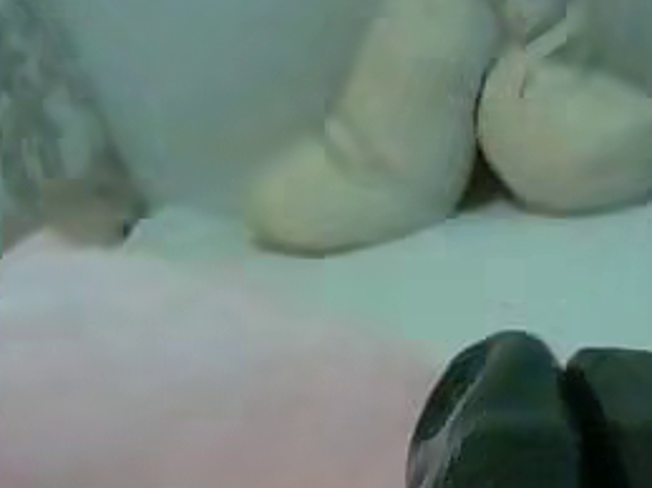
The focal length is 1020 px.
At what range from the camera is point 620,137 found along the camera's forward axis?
1.011 metres

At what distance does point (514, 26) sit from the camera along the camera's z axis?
1082 mm

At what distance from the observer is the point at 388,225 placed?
3.631ft

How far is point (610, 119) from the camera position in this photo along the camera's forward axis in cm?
101.7

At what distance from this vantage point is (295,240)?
112.1cm

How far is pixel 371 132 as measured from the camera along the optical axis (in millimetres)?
1123

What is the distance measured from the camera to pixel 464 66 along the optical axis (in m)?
1.088

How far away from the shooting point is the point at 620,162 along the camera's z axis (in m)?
1.013
